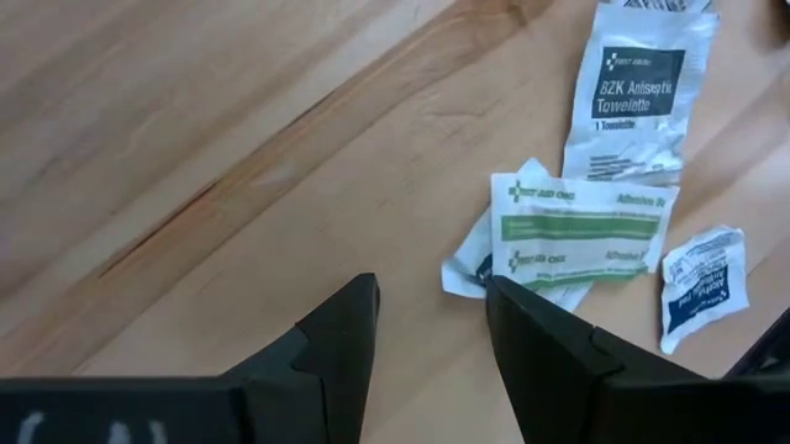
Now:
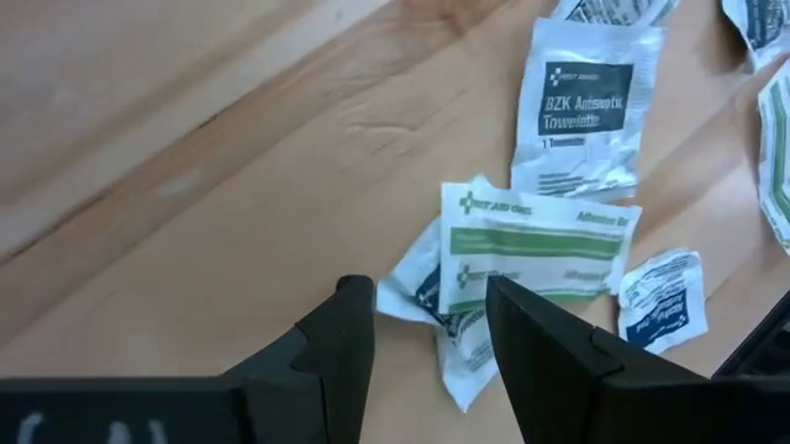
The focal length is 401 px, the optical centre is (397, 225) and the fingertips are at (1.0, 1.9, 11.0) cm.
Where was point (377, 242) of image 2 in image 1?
[442, 225]
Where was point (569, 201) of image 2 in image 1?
[610, 185]
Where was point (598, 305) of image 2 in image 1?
[637, 283]
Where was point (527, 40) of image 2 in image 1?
[588, 25]
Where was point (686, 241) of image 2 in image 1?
[730, 218]
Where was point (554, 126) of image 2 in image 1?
[607, 109]
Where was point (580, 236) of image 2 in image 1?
[621, 218]
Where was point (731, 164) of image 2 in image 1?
[774, 143]
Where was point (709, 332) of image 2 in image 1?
[749, 307]
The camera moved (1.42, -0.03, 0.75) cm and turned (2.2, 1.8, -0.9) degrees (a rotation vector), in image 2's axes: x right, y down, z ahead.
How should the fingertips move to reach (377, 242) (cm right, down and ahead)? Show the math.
Same point in image 1: (442, 225)
Lens distortion: small
With the camera's turn undone = (442, 225) rotated by (-2.2, -1.8, 0.9) degrees = (429, 241)
Parallax in x = 429 − 377 = 52 px
Pixels from centre = 429 − 397 = 32 px
Depth = (focal length × move right − pixels from centre × move ahead) ÷ parallax = (401 × 1.42 − 32 × 0.75) ÷ 52 = (569.42 − 24) ÷ 52 = 545.42 ÷ 52 = 10.5 cm
Right of the camera = (x − centre x) × depth ÷ focal length = (377 − 397) × 10.5 ÷ 401 = -0.5 cm
Down from the camera = (y − centre y) × depth ÷ focal length = (242 − 225) × 10.5 ÷ 401 = 0.4 cm
Offset = (right, down, depth) − fingertips = (-0.5, 0.4, 10.5) − (1.0, 1.9, 11.0) = (-1.5, -1.5, -0.5) cm
Would the fingertips close on that exact spot? maybe
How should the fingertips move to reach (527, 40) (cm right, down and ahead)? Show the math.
Same point in image 1: (588, 25)
Lens distortion: small
With the camera's turn undone = (588, 25) rotated by (-2.2, -1.8, 0.9) degrees = (572, 49)
Parallax in x = 572 − 527 = 45 px
Pixels from centre = 572 − 397 = 175 px
Depth = (focal length × move right − pixels from centre × move ahead) ÷ parallax = (401 × 1.42 − 175 × 0.75) ÷ 45 = (569.42 − 131.25) ÷ 45 = 438.17 ÷ 45 = 9.7 cm
Right of the camera = (x − centre x) × depth ÷ focal length = (527 − 397) × 9.7 ÷ 401 = 3.1 cm
Down from the camera = (y − centre y) × depth ÷ focal length = (40 − 225) × 9.7 ÷ 401 = -4.5 cm
Offset = (right, down, depth) − fingertips = (3.1, -4.5, 9.7) − (1.0, 1.9, 11.0) = (2.1, -6.4, -1.3) cm
Would the fingertips close on that exact spot? no
